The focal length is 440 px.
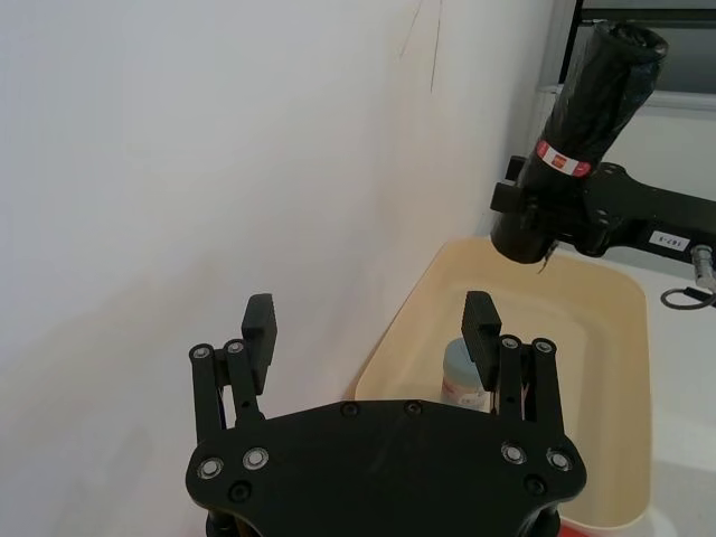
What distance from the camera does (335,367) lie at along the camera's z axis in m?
0.396

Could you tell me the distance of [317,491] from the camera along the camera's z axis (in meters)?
0.094

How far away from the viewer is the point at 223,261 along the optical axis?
8.96 inches

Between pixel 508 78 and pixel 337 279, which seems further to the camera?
pixel 508 78

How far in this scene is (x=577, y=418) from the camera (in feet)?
1.577

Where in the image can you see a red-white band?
(562, 160)

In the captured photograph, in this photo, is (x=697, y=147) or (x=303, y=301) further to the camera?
(x=697, y=147)

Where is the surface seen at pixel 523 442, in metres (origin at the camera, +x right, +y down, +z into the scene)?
(0.040, 0.041, 0.105)

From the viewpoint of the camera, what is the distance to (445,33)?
430mm

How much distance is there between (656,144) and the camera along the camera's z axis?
82.0cm

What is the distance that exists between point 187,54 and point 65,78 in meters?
0.052

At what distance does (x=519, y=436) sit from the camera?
0.106m

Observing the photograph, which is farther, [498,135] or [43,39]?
[498,135]

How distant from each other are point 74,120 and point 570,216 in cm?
27.0

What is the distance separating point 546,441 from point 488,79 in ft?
1.974

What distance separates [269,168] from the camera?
0.805 ft

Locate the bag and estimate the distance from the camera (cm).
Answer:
[593,91], 23.5 cm

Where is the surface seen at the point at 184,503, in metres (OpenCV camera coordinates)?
(-0.095, 0.128, 0.239)
